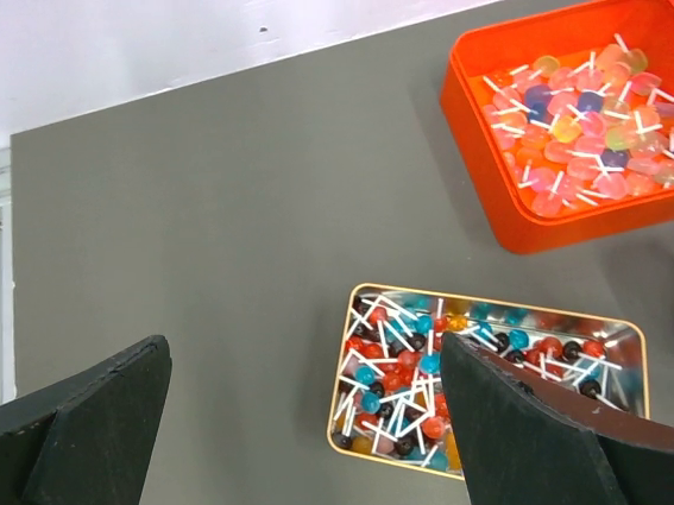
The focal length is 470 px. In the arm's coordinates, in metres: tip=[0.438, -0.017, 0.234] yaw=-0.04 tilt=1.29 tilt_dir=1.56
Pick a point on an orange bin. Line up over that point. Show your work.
Orange bin: at (585, 26)
Spot straight below the gripper: (335, 423)
Error right in the picture ≈ 0.232 m
Error up in the picture ≈ 0.330 m
Picture right, in the arm's axes = (cos(yaw), sin(yaw)) = (cos(-0.04), sin(-0.04)) = (0.999, -0.040)
Picture up, in the arm's axes = (-sin(yaw), cos(yaw)) = (0.040, 0.999)
Move = error right × picture right + error up × picture up = 0.232 × (0.999, -0.040) + 0.330 × (0.040, 0.999) = (0.245, 0.320) m
Goal = tip + move = (0.438, -0.017) + (0.245, 0.320) = (0.683, 0.303) m
Distance to move = √(0.245² + 0.320²) = 0.403 m
Lined up before the move (within 0.02 m)? 0.403 ≥ 0.02, so no
